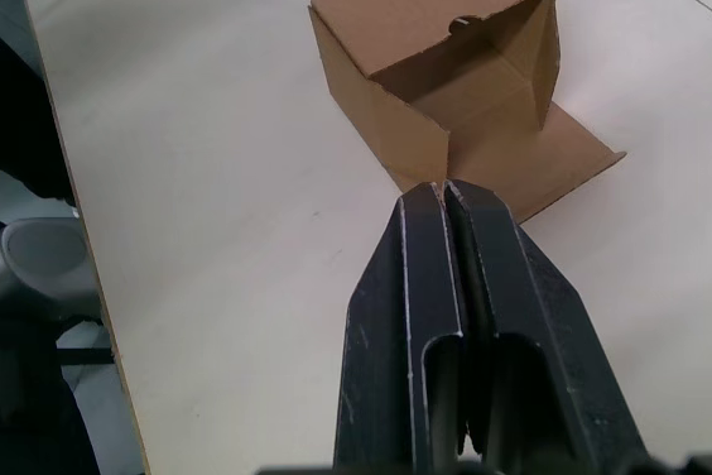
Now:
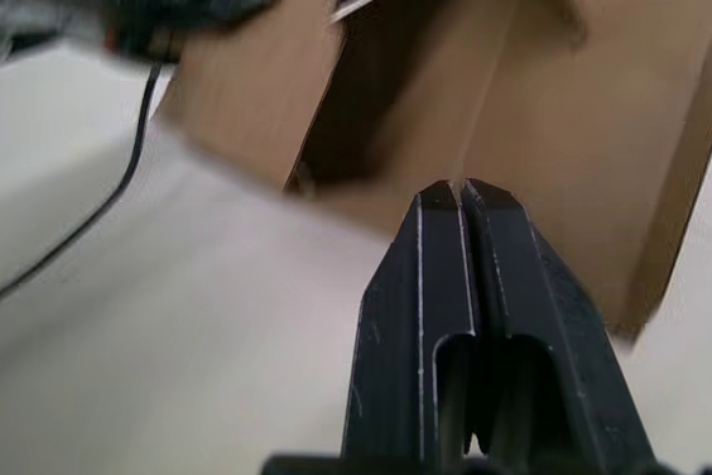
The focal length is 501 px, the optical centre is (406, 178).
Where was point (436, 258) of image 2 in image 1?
on the gripper
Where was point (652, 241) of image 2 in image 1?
moved
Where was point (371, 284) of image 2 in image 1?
on the gripper
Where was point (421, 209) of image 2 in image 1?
on the gripper
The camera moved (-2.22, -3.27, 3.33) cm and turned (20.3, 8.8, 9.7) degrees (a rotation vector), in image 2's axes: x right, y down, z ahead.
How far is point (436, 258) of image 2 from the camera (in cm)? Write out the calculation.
In image 1: it moves with the camera, so can't triangulate
Depth ≈ 7.0 cm
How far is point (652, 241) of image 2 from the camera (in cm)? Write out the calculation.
In image 1: it moved, so can't triangulate
Depth ≈ 10.1 cm
